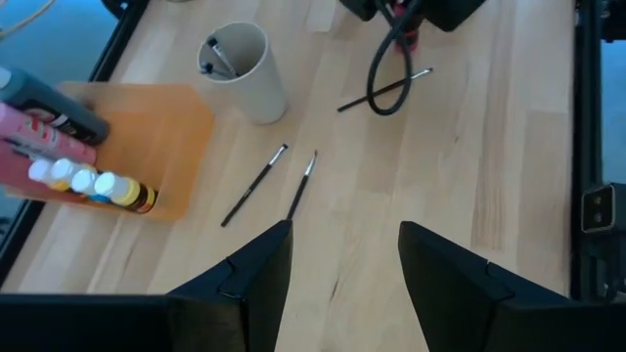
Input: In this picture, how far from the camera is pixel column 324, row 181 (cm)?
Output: Approximately 41.2 centimetres
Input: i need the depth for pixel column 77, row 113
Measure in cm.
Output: Approximately 46.5 centimetres
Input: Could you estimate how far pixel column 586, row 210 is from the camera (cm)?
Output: Approximately 31.9 centimetres
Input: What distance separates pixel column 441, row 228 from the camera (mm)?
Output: Approximately 362 millimetres
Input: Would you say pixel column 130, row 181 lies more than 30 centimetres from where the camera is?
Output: Yep
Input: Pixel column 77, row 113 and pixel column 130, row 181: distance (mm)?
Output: Approximately 183 millimetres
